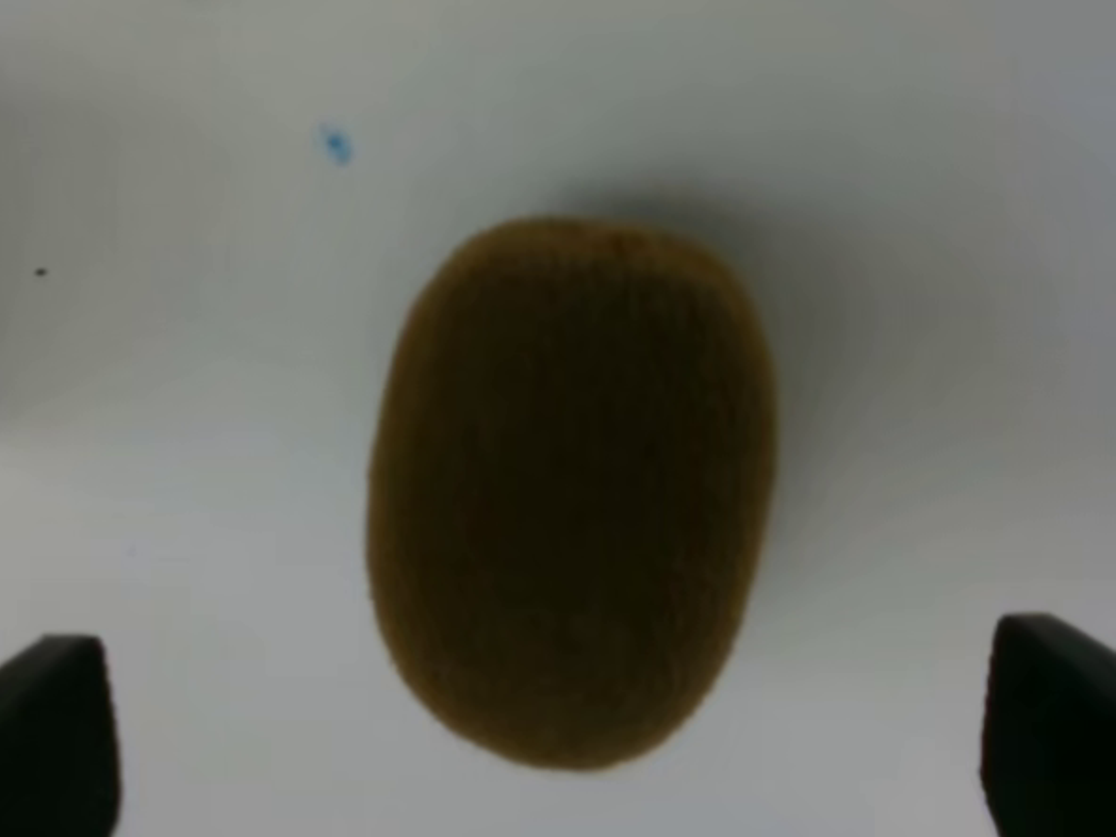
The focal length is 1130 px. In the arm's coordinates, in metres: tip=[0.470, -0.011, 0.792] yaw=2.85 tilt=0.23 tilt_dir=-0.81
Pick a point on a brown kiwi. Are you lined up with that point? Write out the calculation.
Brown kiwi: at (568, 491)
Going straight down, the gripper lands at: (586, 595)
Gap right in the picture ≈ -0.002 m
Gap up in the picture ≈ 0.013 m
Picture right, in the arm's axes = (cos(yaw), sin(yaw)) = (cos(2.85), sin(2.85)) = (-0.958, 0.287)
Picture up, in the arm's axes = (-sin(yaw), cos(yaw)) = (-0.287, -0.958)
Move = gap right × picture right + gap up × picture up = -0.002 × (-0.958, 0.287) + 0.013 × (-0.287, -0.958) = (-0.002, -0.013) m
Target = tip + move = (0.470, -0.011) + (-0.002, -0.013) = (0.468, -0.024) m
Distance to move = √((-0.002)² + (-0.013)²) = 0.013 m
Lined up (within 0.02 m)? 0.013 < 0.02, so yes
